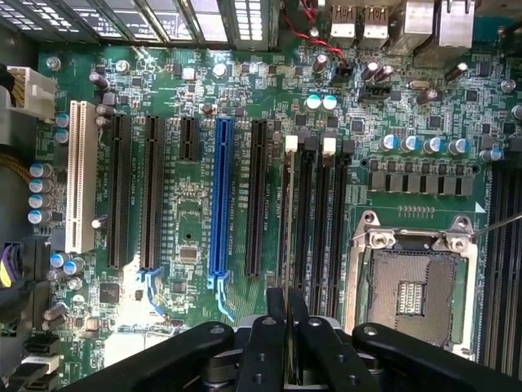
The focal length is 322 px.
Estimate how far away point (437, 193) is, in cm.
18.4
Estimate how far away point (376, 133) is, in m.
0.190
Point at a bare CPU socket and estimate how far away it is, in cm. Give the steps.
Position in the image: (413, 286)
Endpoints: (348, 280), (475, 286)
Apparent span = sqrt((475 - 348)^2 + (286 - 280)^2) = 127 px
Real span: about 7.7 cm
Distance from the camera = focal length * real span / apparent span = 322 * 7.7 / 127 = 19.5 cm
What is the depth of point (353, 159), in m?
0.191
